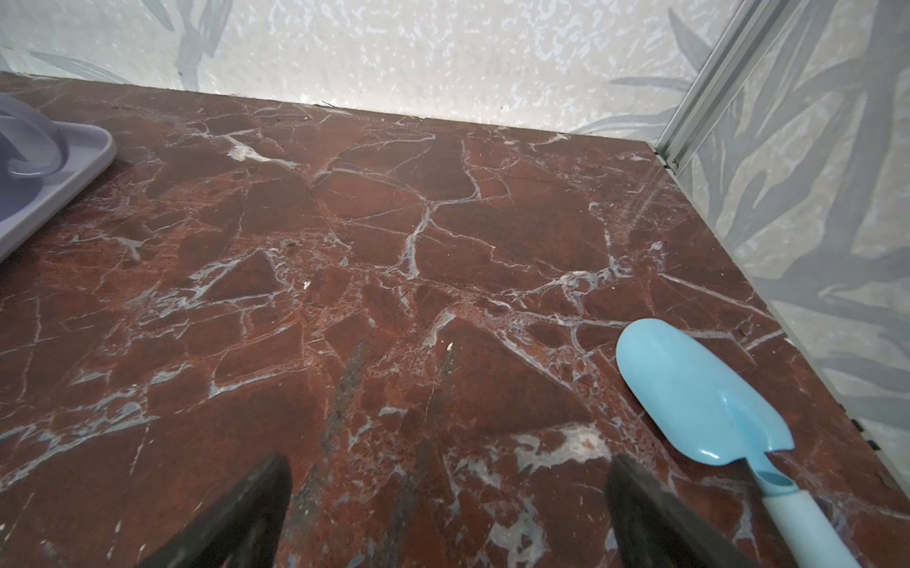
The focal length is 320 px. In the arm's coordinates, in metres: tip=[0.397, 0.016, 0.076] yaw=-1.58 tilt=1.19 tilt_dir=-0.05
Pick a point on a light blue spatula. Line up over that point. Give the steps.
Light blue spatula: at (715, 419)
Where the gripper would land: (425, 509)
Error right in the image ≈ 0.150 m
Error up in the image ≈ 0.035 m
Image right, in the arm's axes = (cos(yaw), sin(yaw)) = (cos(-1.58), sin(-1.58)) = (-0.009, -1.000)
Image up, in the arm's axes = (-sin(yaw), cos(yaw)) = (1.000, -0.009)
Move = error right × image right + error up × image up = 0.150 × (-0.009, -1.000) + 0.035 × (1.000, -0.009) = (0.034, -0.150) m
Goal = tip + move = (0.397, 0.016) + (0.034, -0.150) = (0.431, -0.134) m
Distance to move = √(0.034² + (-0.150)²) = 0.154 m
Lined up to begin with (within 0.02 m)? 0.154 ≥ 0.02, so no
